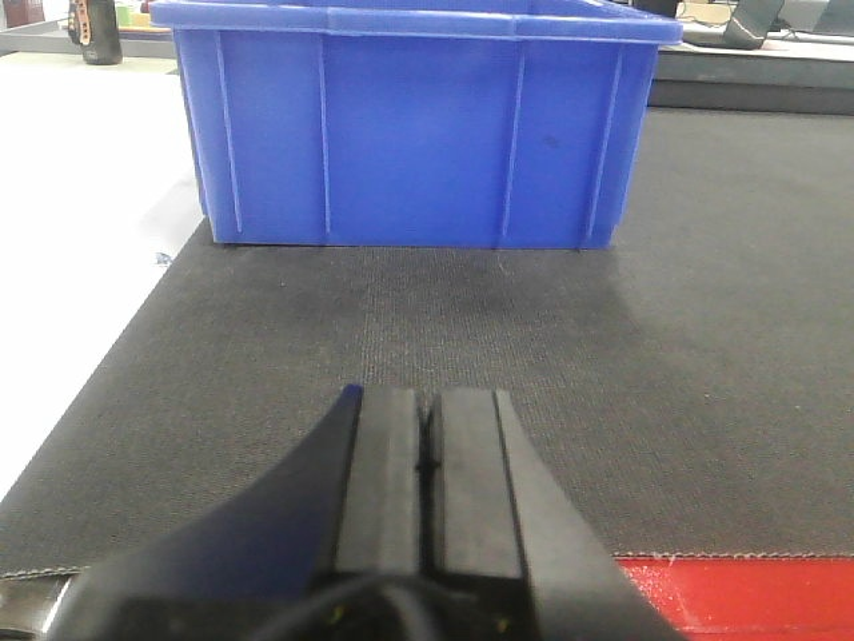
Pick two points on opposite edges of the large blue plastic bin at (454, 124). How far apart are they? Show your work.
Physical span ≈ 31.7 cm
Opposite edges: (188, 124), (642, 124)
Apparent span = 642 - 188 = 454 px
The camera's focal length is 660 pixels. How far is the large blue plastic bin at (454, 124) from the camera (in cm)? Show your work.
Depth = focal length · physical span / apparent span = 660 · 31.7 / 454 = 46.1 cm
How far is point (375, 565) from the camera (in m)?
0.072
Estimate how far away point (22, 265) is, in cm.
45.2
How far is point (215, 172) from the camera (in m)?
0.464
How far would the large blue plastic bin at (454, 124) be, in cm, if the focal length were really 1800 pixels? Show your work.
Depth = focal length · physical span / apparent span = 1800 · 31.7 / 454 = 125.7 cm
